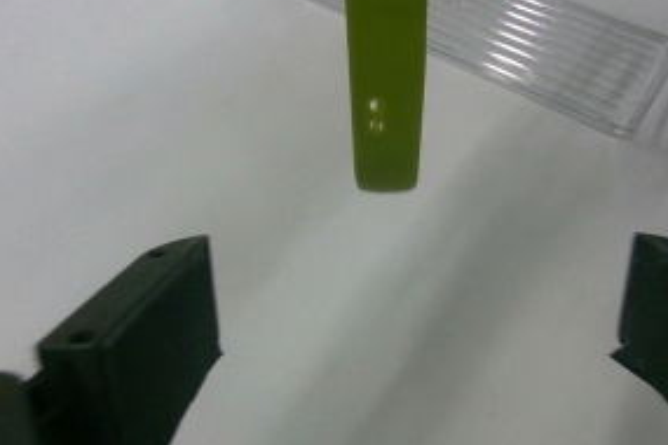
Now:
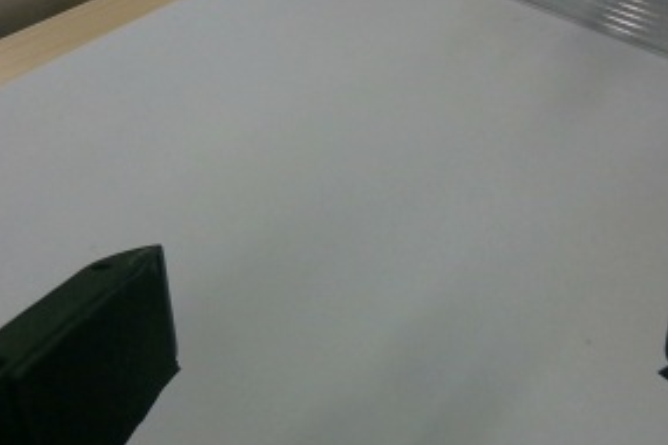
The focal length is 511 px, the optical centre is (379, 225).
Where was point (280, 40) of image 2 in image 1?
[41, 82]
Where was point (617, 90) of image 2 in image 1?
[459, 141]
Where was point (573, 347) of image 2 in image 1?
out of view
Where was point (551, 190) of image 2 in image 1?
[360, 296]
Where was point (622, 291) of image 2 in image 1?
out of view
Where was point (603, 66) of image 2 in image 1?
[446, 109]
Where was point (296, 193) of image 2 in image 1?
[15, 323]
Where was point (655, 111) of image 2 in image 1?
[499, 170]
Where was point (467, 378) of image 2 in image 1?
out of view
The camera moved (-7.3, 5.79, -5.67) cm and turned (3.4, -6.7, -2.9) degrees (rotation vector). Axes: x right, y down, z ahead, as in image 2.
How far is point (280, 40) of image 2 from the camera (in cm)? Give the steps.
Same point in image 1: (41, 82)
Lens distortion: small
Without the rotation = (41, 82) rotated by (-3.4, 6.7, 2.9) degrees = (131, 108)
Shift in x = 131 - 280 = -149 px
Pixels from centre = 131 - 379 = -248 px
Depth = (focal length · move right - pixels from centre · move ahead) / shift = (511 · (-7.3) - (-248) · (-5.67)) / (-149) = (-3730.3 - 1406.16) / (-149) = -5136.46 / (-149) = 34.5 cm
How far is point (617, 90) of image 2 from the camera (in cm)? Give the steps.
Same point in image 1: (459, 141)
Lens distortion: small
Without the rotation = (459, 141) rotated by (-3.4, 6.7, 2.9) degrees = (524, 176)
Shift in x = 524 - 617 = -93 px
Pixels from centre = 524 - 379 = 145 px
Depth = (focal length · move right - pixels from centre · move ahead) / shift = (511 · (-7.3) - 145 · (-5.67)) / (-93) = (-3730.3 - (-822.15)) / (-93) = -2908.15 / (-93) = 31.3 cm
